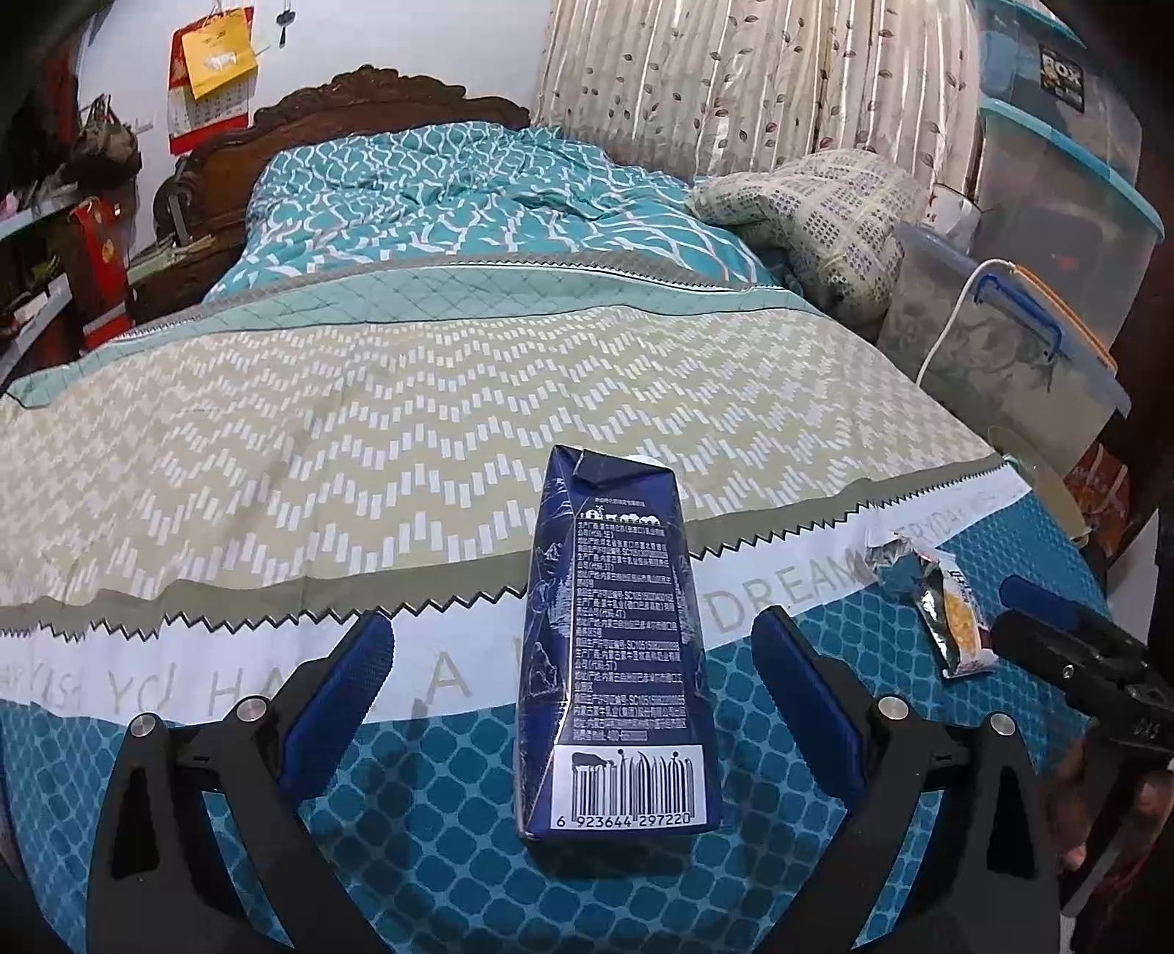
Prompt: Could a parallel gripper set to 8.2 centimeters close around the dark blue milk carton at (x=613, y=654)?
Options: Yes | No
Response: Yes

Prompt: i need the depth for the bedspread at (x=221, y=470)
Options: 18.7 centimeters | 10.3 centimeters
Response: 18.7 centimeters

